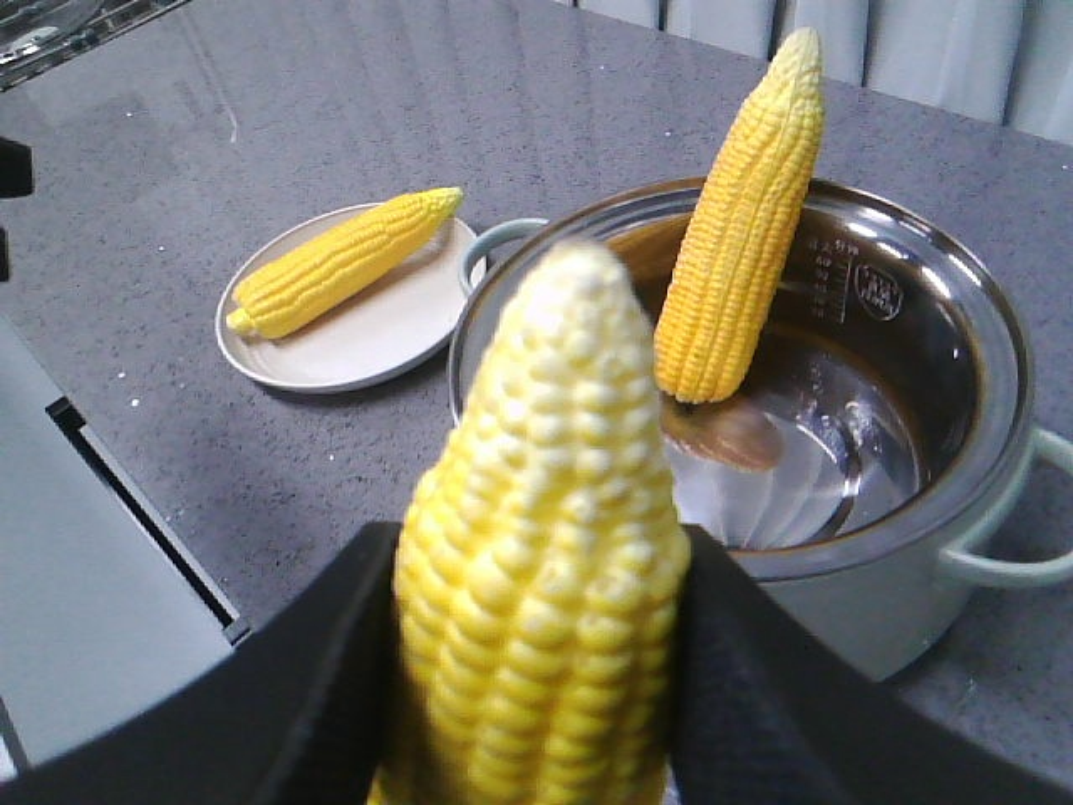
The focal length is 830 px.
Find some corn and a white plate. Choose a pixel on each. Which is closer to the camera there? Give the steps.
Corn: at (725, 280), depth ≈ 39.6 cm
White plate: at (399, 319), depth ≈ 59.6 cm
Comparison: 39.6 < 59.6
Closer: corn
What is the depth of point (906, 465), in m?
0.378
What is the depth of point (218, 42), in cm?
101.6
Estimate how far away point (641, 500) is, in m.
0.092
